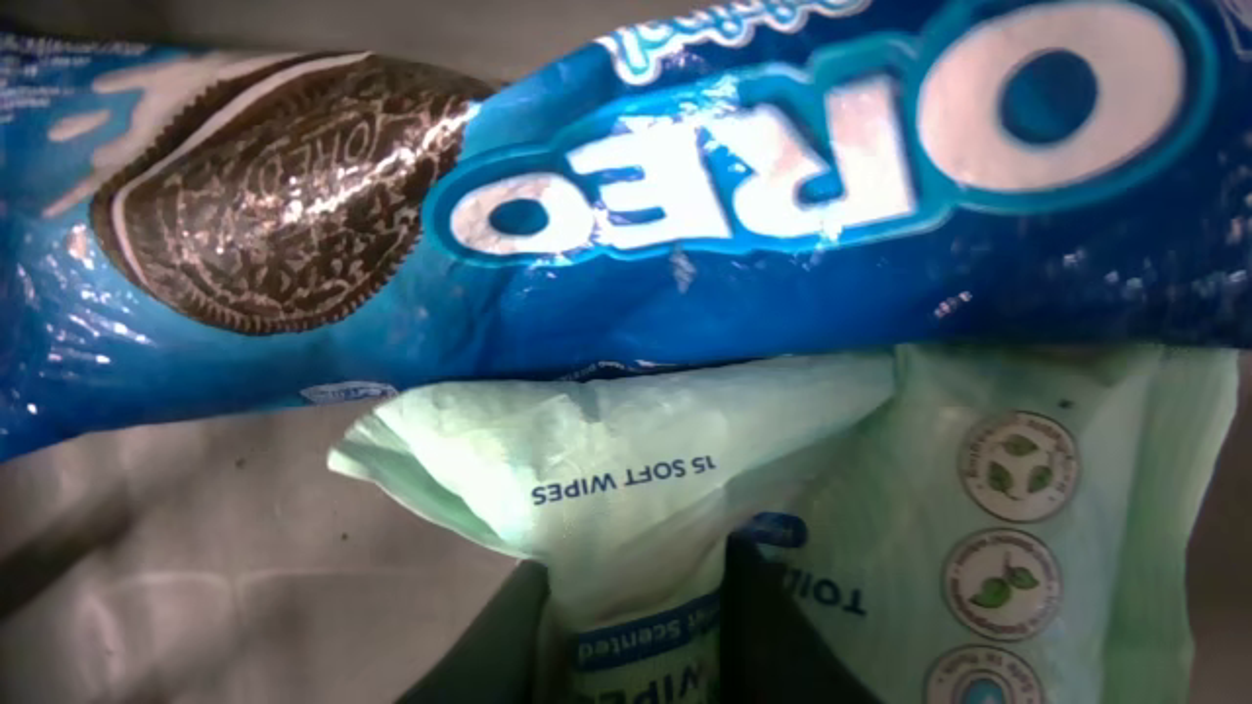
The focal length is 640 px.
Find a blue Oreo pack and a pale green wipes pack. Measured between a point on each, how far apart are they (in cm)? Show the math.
Blue Oreo pack: pixel (818, 175), depth: about 6.9 cm
Pale green wipes pack: pixel (1002, 505), depth: about 8.4 cm
Gap across the image: about 4.9 cm
Depth gap = 8.4 - 6.9 = 1.5 cm
Total distance = sqrt(gap across the image^2 + depth gap^2) = sqrt(4.9^2 + 1.5^2) = 5.1 cm
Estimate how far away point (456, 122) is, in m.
0.07
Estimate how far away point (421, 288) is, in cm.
7.6
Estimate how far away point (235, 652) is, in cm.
11.1
